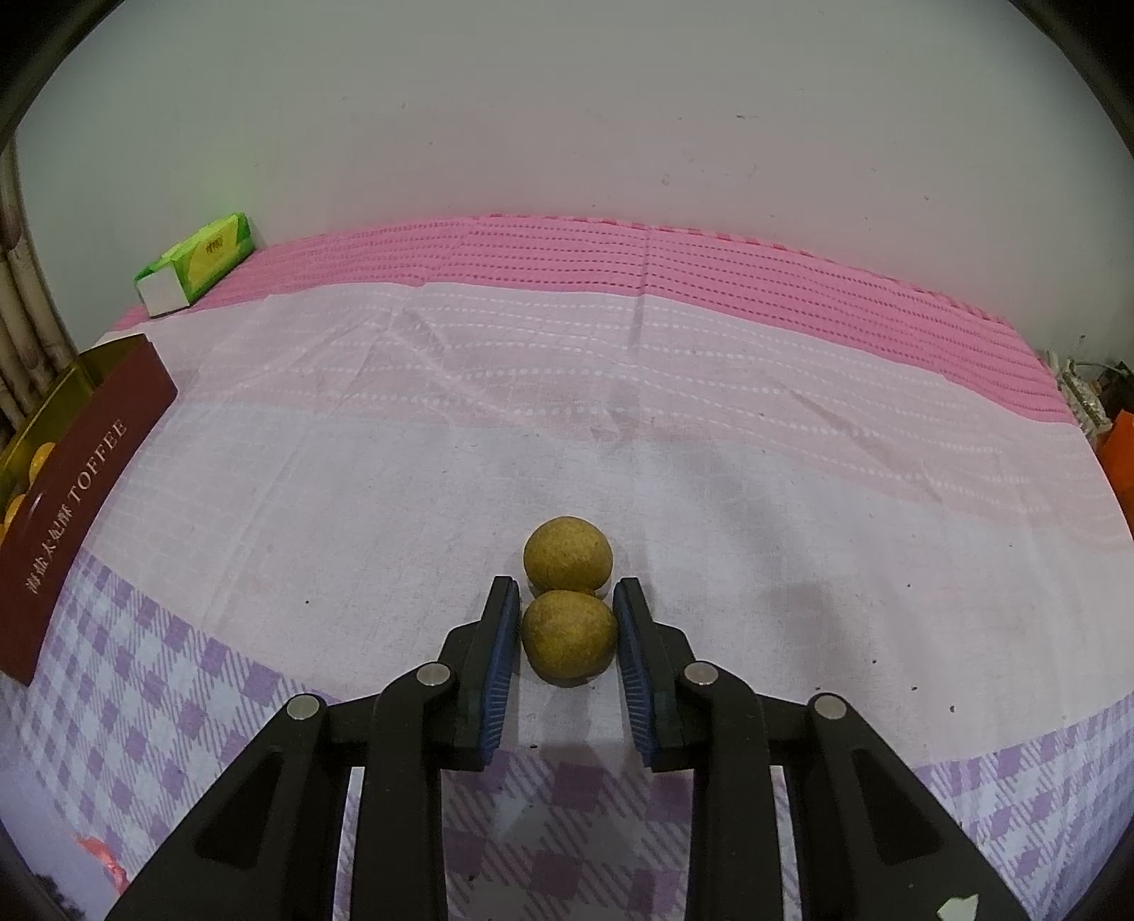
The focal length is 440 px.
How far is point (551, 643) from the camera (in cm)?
10.2
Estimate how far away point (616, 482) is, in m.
0.16
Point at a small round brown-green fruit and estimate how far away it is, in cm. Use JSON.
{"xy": [568, 555], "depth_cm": 11.6}
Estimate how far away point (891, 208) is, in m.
0.26
